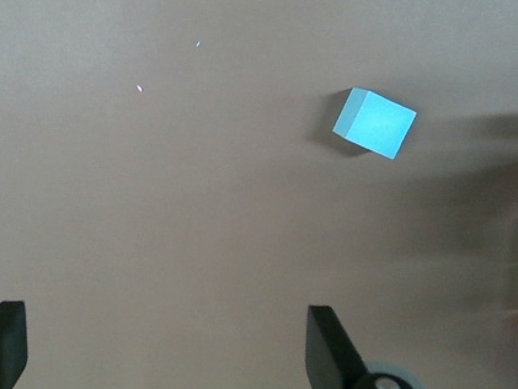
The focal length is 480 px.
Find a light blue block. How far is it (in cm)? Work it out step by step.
Location: (372, 122)
Opposite edges: (344, 108), (404, 136)
Size in pixels = √((404 - 344)² + (136 - 108)²) = 66 px
Actual size ≈ 7.4 cm
Distance = focal length · actual size / size in pixels = 480 · 7.4 / 66 = 53.8 cm
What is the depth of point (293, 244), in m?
0.624
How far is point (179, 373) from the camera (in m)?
0.664
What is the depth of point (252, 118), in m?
0.593
